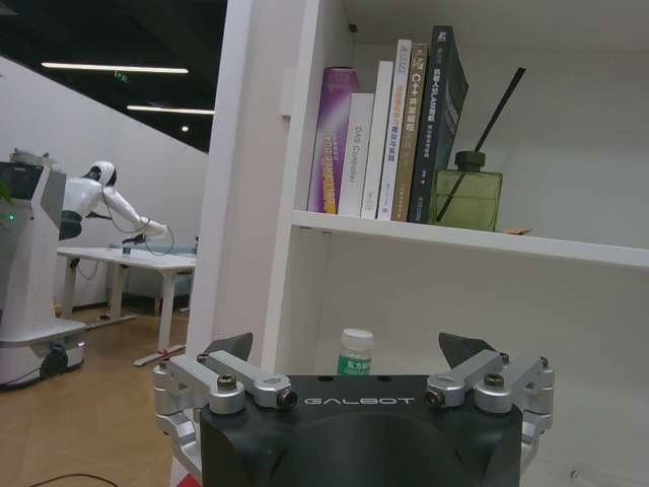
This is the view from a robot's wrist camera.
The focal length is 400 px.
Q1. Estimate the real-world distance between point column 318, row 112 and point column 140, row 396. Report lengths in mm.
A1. Somewhere around 2376 mm.

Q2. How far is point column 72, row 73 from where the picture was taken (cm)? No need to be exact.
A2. It's roughly 621 cm from the lens.

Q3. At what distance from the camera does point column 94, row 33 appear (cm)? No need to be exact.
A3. Approximately 613 cm.

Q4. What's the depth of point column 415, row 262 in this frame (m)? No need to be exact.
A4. I'd say 0.69 m.

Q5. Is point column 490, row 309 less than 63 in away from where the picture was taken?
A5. Yes.

